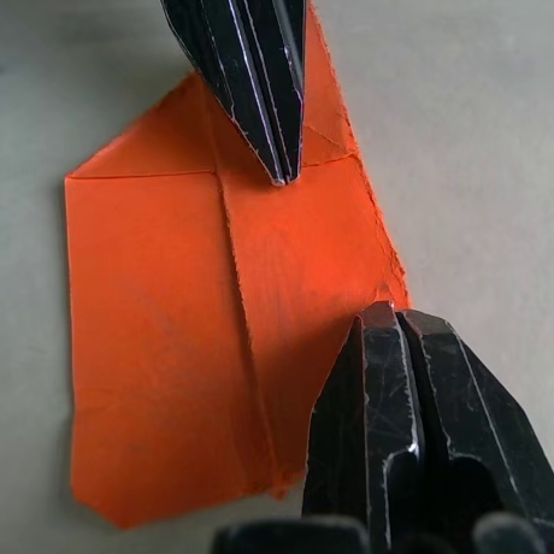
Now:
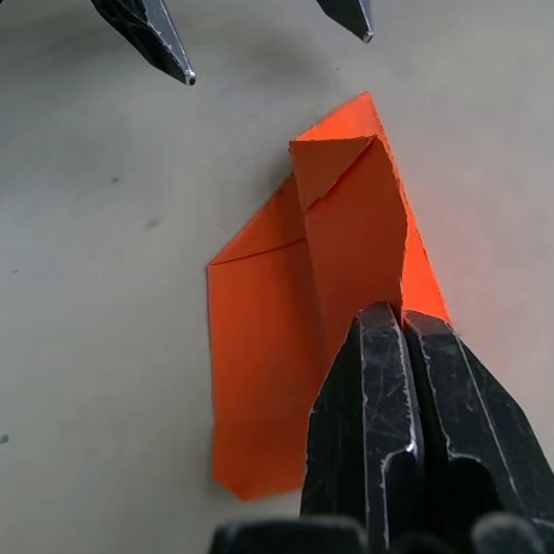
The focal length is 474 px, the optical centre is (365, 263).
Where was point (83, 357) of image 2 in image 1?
out of view
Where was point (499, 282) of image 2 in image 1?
[433, 190]
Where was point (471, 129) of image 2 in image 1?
[420, 15]
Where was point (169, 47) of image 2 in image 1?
out of view
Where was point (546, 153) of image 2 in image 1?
[498, 60]
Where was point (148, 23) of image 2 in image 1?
out of view
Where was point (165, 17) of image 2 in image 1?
out of view
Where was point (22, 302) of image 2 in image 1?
out of view
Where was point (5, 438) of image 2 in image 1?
out of view
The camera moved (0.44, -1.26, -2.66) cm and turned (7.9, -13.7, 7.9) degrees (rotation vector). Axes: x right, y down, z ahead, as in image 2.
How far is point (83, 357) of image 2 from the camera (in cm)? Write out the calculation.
In image 1: out of view, so can't triangulate
Estimated depth ≈ 15.7 cm
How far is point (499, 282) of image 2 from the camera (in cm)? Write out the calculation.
In image 1: (433, 190)
Lens distortion: small
Without the rotation = (433, 190) rotated by (-7.9, 13.7, -7.9) degrees = (546, 236)
Parallax in x = 546 - 499 = 47 px
Pixels from centre = 546 - 365 = 181 px
Depth = (focal length * move right - pixels from centre * move ahead) / parallax = (474 * 0.44 - 181 * (-2.66)) / 47 = (208.56 - (-481.46)) / 47 = 690.02 / 47 = 14.7 cm
